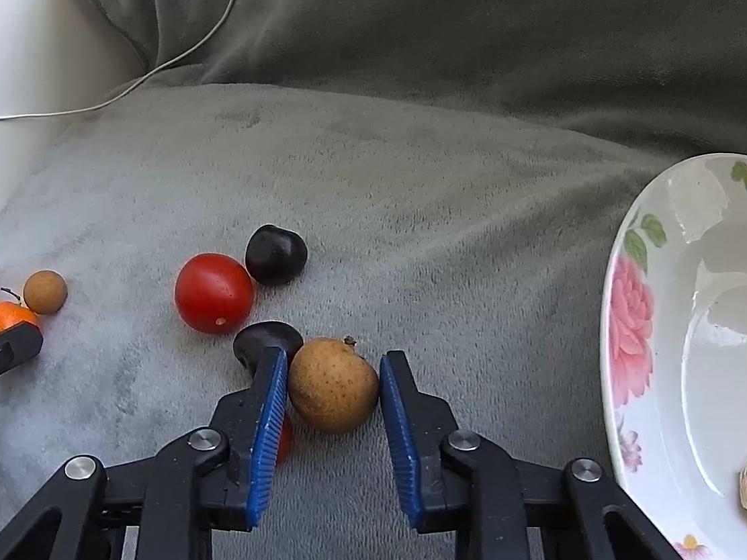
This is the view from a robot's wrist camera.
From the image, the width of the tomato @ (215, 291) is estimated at 1.2 in.
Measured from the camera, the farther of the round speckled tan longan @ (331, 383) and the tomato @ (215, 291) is the tomato.
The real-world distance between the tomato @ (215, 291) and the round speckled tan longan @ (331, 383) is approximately 2.3 in.
